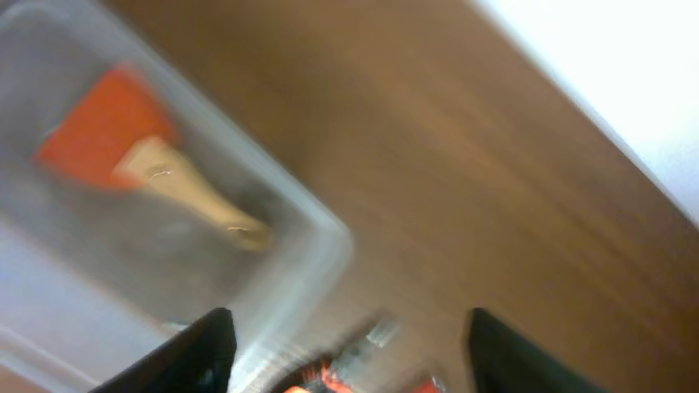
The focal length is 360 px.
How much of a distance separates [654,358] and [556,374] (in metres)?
0.567

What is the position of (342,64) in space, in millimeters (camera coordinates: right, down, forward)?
(-4, -123, 334)

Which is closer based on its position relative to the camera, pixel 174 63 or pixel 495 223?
pixel 174 63

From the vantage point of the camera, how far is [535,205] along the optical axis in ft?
1.300

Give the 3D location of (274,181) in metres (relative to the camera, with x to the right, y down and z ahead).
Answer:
(-0.066, -0.012, 0.327)

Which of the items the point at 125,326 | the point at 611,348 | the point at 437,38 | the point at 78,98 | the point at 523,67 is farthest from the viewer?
the point at 611,348

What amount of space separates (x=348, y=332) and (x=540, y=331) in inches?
9.09

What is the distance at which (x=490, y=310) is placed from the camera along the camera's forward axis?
39.1 centimetres

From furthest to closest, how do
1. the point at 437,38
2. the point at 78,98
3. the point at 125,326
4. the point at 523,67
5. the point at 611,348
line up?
the point at 611,348
the point at 523,67
the point at 437,38
the point at 125,326
the point at 78,98

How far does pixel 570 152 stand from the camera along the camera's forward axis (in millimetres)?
402

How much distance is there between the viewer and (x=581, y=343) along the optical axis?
42.5cm

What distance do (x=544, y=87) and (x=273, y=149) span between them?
0.302 meters

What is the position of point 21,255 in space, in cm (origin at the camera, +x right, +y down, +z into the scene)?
(-26.3, 4.9, 28.4)

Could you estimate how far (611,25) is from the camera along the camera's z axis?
1.008 ft

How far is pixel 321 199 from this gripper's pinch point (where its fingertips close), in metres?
0.247

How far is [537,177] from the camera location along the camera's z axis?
1.293 ft

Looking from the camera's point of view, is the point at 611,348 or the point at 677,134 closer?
the point at 677,134

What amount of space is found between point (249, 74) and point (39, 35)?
0.161m

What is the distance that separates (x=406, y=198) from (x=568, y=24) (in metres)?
0.225

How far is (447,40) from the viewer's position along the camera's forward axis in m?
0.358

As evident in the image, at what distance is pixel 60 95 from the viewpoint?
283 mm

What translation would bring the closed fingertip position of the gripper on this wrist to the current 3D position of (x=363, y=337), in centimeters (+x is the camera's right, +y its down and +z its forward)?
(1.7, 11.0, 26.3)

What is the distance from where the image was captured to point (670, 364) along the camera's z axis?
46.1 cm

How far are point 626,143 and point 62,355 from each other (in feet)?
2.027

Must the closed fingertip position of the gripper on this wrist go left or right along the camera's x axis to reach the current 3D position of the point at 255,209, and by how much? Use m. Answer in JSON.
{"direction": "left", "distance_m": 0.083}

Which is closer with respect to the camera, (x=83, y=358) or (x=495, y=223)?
(x=83, y=358)

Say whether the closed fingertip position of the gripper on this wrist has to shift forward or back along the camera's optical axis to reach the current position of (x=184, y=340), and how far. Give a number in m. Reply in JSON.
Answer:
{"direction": "back", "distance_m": 0.023}
